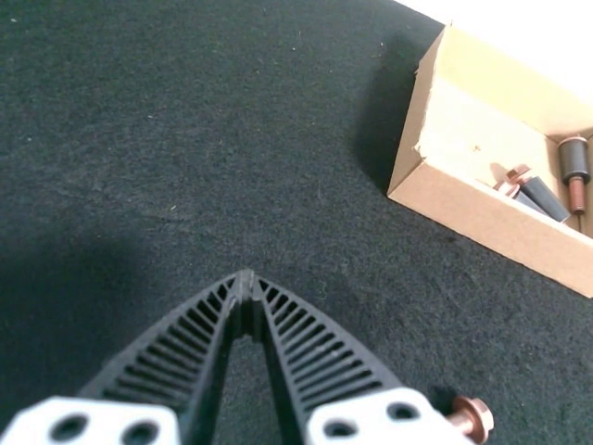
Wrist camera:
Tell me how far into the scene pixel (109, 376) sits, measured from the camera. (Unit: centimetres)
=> Its depth is about 8.4 cm.
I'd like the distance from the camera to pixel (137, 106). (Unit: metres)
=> About 0.255 m from the camera.
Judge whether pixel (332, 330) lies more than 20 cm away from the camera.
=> nope
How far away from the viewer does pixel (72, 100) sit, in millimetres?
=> Around 243 mm.
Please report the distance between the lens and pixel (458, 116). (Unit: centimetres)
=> It's about 35.3 cm away.
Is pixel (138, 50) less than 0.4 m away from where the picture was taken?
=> yep
